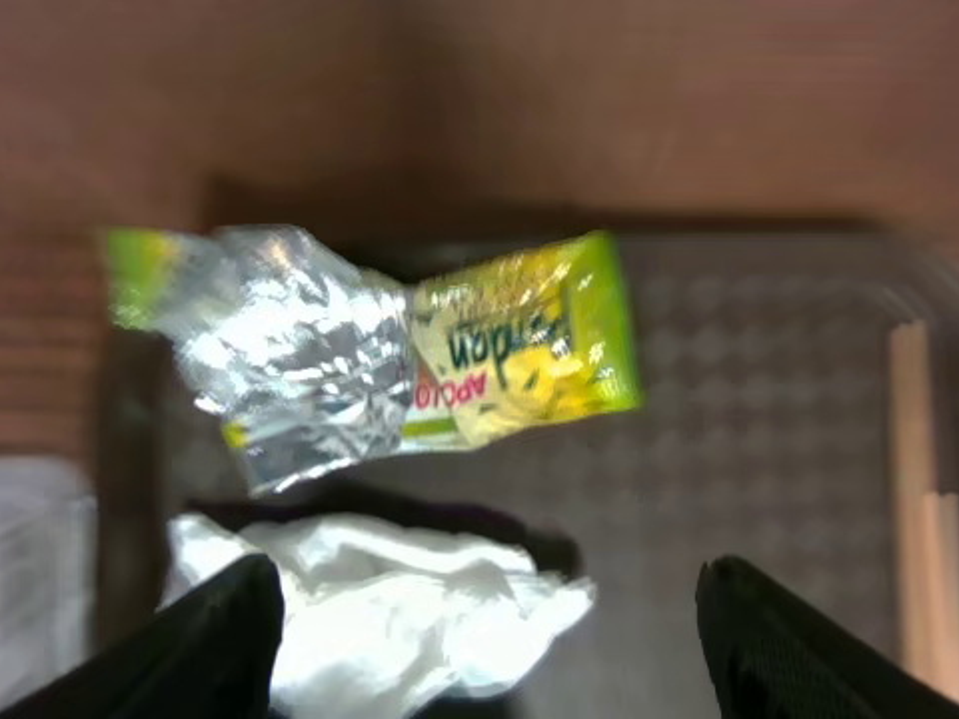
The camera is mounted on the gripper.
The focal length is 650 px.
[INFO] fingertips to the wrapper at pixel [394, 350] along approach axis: 10 cm
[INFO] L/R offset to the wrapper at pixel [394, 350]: left: 3 cm
